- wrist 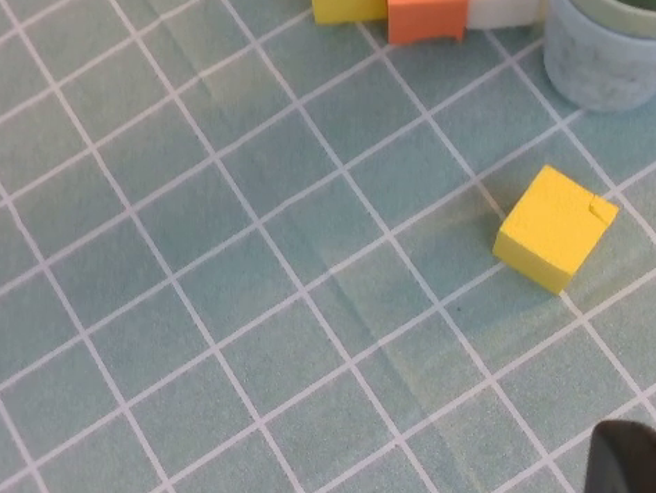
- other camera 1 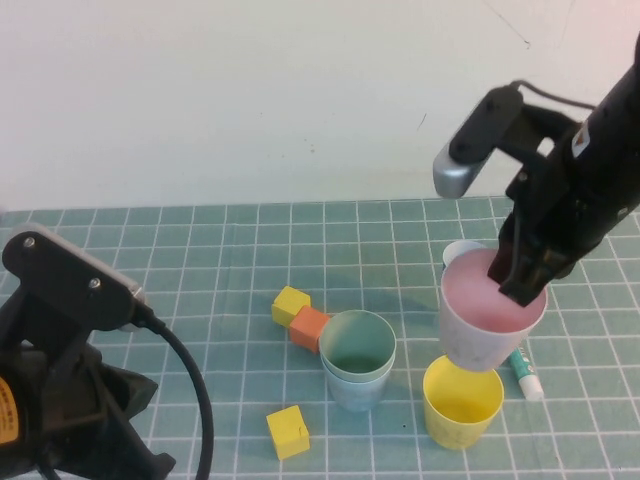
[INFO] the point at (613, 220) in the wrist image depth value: 38.2 cm
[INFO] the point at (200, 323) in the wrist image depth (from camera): 38.9 cm
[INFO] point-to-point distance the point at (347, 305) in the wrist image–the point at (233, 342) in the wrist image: 5.5 cm
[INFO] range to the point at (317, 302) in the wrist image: 38.6 cm
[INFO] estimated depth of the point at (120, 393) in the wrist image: 38.3 cm
